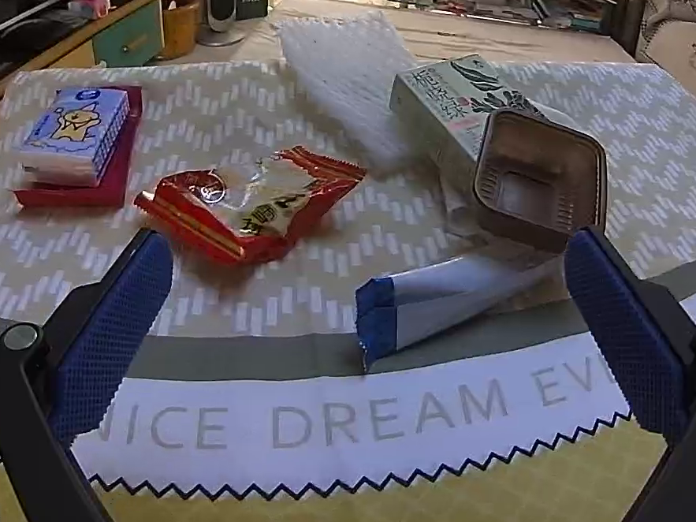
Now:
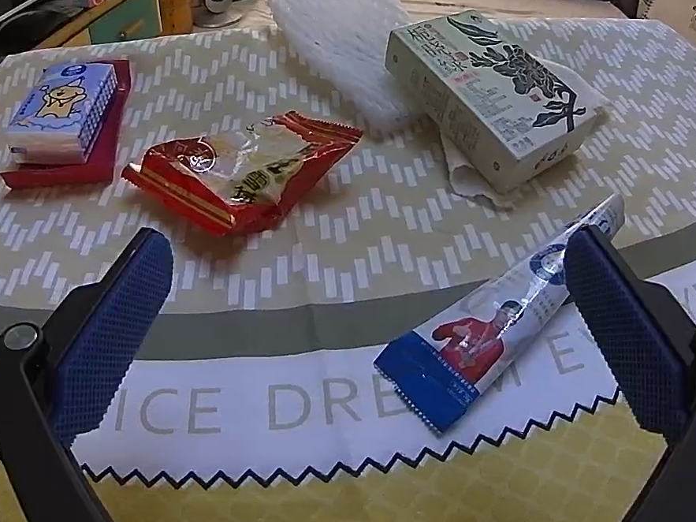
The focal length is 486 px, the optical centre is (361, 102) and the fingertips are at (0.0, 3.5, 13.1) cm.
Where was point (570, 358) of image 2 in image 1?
[554, 391]
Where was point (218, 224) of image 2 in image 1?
[227, 254]
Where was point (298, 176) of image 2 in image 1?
[304, 210]
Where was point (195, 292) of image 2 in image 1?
[204, 317]
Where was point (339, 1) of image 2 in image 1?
[347, 39]
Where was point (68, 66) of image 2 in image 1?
[82, 90]
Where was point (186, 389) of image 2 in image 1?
[195, 408]
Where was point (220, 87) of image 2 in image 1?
[230, 121]
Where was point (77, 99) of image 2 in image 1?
[91, 124]
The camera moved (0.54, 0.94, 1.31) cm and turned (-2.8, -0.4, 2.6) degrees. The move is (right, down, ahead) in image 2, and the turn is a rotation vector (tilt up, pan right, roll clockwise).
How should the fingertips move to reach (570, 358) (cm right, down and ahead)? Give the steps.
Match in image 1: (554, 391)
Lens distortion: too large to triangulate
Depth ≈ 16.0 cm
Right of the camera ≈ 8.3 cm
Down from the camera ≈ 10.2 cm
From the fingertips = (right, down, depth) - fingertips = (8.3, 10.2, 16.0) - (0.0, 3.5, 13.1) = (8.3, 6.7, 2.9) cm
Is that point where the fingertips would close? no
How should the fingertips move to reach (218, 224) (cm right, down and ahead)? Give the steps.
Match in image 1: (227, 254)
Lens distortion: small
Without the rotation = (227, 254) rotated by (2.8, 0.4, -2.6) degrees = (239, 234)
Shift in x = 239 - 218 = 21 px
Pixels from centre = 239 - 361 = -122 px
Depth = (focal length × move right - pixels from centre × move ahead) / shift = (486 × 0.54 - (-122) × 1.31) / 21 = (262.44 - (-159.82)) / 21 = 422.26 / 21 = 20.1 cm
Right of the camera ≈ -6.3 cm
Down from the camera ≈ 5.3 cm
From the fingertips = (right, down, depth) - fingertips = (-6.3, 5.3, 20.1) - (0.0, 3.5, 13.1) = (-6.3, 1.8, 7.0) cm
Is that point where the fingertips would close? no
